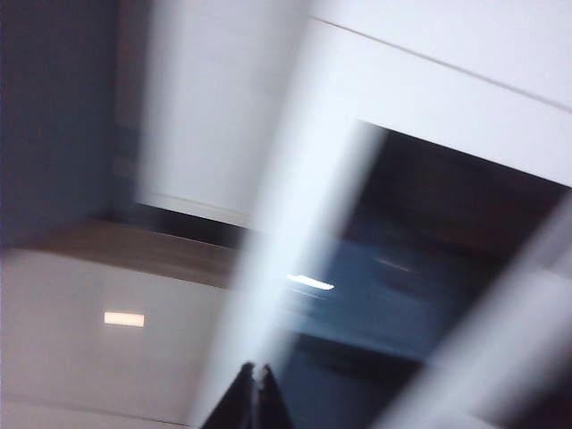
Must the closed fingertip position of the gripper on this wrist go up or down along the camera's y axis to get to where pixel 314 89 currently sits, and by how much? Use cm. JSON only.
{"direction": "up", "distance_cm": 15.1}

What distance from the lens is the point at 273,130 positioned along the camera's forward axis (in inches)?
43.81

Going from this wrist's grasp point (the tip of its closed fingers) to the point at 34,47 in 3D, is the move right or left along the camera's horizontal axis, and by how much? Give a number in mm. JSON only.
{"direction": "left", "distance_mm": 528}

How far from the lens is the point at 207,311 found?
1162mm

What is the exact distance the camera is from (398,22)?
13.13 inches

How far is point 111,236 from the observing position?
1272mm

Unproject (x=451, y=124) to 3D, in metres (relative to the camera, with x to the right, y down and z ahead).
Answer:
(0.150, -0.086, 0.386)

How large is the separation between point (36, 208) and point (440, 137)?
41.73 inches

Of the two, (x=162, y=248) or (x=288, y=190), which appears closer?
(x=288, y=190)

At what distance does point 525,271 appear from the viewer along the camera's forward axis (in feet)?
1.67

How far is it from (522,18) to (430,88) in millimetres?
86

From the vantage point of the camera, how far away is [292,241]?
47.6 centimetres

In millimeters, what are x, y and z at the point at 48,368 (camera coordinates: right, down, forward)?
(-550, 344, 914)

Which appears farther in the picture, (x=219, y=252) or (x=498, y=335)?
(x=219, y=252)

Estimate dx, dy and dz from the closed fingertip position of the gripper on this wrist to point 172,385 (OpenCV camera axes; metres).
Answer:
(-0.279, 0.366, 0.872)

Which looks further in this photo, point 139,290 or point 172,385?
point 139,290

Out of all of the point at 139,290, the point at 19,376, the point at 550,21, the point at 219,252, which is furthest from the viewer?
the point at 219,252

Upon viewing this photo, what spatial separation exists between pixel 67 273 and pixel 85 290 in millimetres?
81

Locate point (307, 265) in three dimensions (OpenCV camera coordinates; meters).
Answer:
(0.018, 0.062, 0.501)

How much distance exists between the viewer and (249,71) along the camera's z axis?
1.01 meters

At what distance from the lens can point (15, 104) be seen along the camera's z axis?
0.88 metres

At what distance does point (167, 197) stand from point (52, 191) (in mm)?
305

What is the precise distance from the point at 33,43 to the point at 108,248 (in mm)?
601

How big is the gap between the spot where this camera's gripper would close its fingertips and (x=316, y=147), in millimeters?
326

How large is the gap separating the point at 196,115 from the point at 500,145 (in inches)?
33.72

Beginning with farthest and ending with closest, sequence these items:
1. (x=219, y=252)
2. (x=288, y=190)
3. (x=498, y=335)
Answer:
(x=219, y=252) > (x=498, y=335) > (x=288, y=190)

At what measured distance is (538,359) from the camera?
23.92 inches
